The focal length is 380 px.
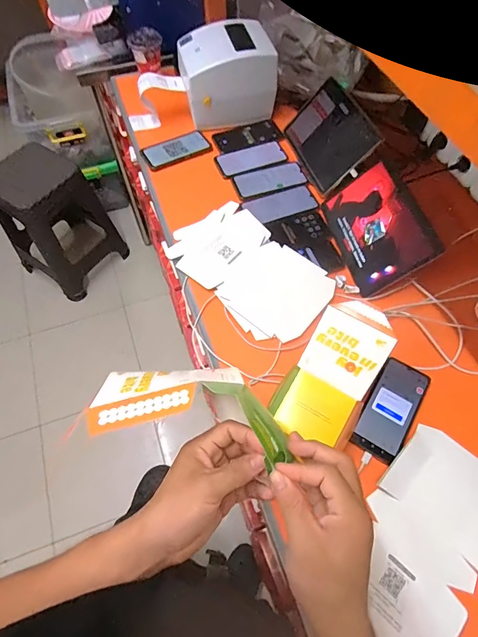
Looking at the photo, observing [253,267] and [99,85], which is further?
[99,85]

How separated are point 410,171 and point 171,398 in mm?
887

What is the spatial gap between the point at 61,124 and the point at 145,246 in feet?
1.99

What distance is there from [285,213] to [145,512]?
688 mm

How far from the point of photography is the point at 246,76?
3.037 ft

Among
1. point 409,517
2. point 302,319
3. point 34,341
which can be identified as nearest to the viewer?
point 409,517

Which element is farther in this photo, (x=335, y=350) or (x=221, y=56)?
(x=221, y=56)

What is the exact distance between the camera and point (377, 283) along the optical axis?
744mm

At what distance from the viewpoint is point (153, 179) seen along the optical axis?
0.94 m

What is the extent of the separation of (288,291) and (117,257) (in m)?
1.38

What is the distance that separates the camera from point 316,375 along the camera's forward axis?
23.16 inches

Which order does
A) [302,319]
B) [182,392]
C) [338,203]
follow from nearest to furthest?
[182,392]
[302,319]
[338,203]

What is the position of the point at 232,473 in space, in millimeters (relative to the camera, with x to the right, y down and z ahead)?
(-6, 147, 364)

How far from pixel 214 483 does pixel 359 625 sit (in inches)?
5.96

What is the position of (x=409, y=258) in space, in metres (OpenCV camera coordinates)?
(0.311, -0.110, 0.697)

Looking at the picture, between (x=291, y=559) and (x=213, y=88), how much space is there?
98.3 cm

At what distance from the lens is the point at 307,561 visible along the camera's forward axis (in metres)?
0.30

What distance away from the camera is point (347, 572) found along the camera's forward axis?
29.2 cm

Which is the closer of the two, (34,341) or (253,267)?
(253,267)

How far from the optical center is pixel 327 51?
1.02 m

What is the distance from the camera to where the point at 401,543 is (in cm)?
54.7

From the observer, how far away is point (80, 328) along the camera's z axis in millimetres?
1801

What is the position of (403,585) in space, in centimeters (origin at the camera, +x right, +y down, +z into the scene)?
(22.3, 36.4, 52.2)
